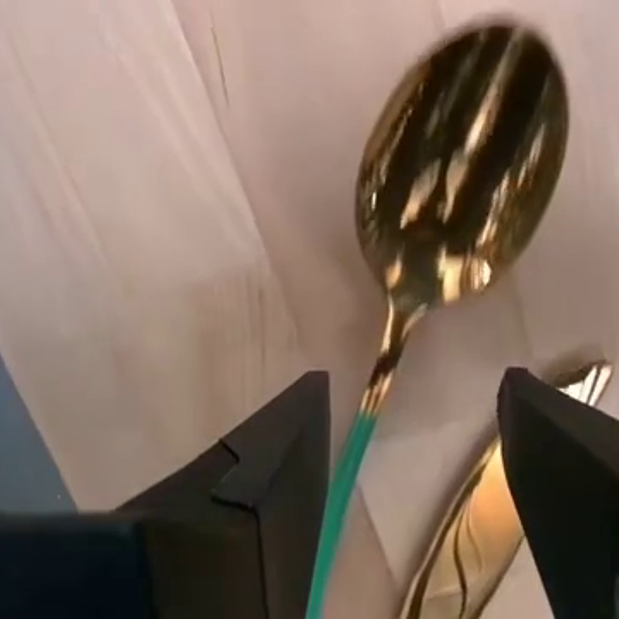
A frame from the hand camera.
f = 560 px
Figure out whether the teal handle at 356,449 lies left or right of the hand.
left
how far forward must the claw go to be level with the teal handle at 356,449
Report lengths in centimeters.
1.5 cm
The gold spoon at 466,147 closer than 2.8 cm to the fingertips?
no
